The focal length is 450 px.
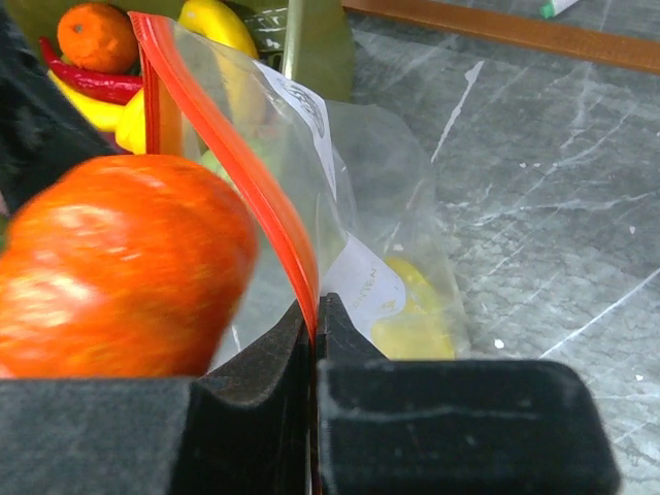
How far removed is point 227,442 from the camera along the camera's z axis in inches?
1.67

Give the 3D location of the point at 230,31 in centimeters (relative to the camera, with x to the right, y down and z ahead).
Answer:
(-8.8, -19.0, 39.2)

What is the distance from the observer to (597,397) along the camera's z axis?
0.326 metres

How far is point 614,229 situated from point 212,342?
337 mm

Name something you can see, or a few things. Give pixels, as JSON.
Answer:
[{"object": "yellow toy food", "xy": [413, 321]}]

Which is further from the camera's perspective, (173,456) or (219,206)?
(219,206)

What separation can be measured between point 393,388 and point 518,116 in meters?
0.386

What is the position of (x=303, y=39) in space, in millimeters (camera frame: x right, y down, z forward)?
(-15, -121, 259)

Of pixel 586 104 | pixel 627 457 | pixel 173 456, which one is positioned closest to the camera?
pixel 173 456

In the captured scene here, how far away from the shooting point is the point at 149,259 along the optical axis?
0.091 m

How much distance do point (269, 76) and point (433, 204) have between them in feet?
0.815

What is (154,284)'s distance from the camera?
0.298 feet

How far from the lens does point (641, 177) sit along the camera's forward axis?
0.332 m

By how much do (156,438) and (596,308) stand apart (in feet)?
1.219

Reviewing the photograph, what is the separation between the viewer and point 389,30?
1.351 feet

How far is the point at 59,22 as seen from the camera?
18.62 inches

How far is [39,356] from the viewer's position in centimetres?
8.5

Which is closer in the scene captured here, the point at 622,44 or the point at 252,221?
the point at 252,221
